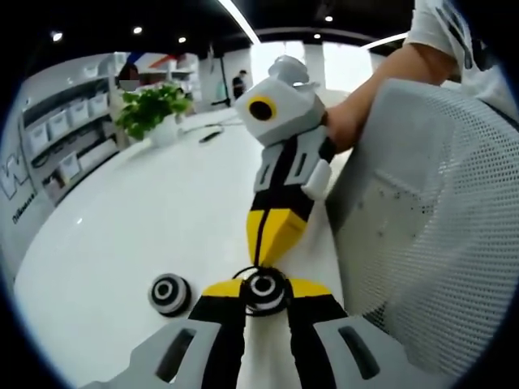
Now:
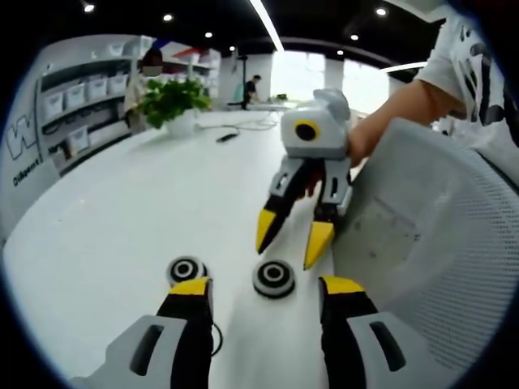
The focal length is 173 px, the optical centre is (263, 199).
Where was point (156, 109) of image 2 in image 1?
[136, 121]
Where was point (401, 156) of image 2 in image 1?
[398, 121]
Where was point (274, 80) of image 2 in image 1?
[255, 73]
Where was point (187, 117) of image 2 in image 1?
[168, 123]
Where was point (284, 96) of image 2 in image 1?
hidden
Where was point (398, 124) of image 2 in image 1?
[388, 86]
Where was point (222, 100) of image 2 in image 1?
[206, 101]
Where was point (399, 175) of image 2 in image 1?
[399, 144]
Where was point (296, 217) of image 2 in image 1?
hidden
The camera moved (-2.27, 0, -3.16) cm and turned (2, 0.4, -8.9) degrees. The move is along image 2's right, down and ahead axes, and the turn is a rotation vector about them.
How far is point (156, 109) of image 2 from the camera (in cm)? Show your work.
Match in image 1: (136, 121)
Lens distortion: too large to triangulate
Estimated depth ~ 56.8 cm
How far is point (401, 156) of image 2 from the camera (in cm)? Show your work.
Match in image 1: (398, 121)
Lens distortion: too large to triangulate
Estimated depth ~ 16.3 cm
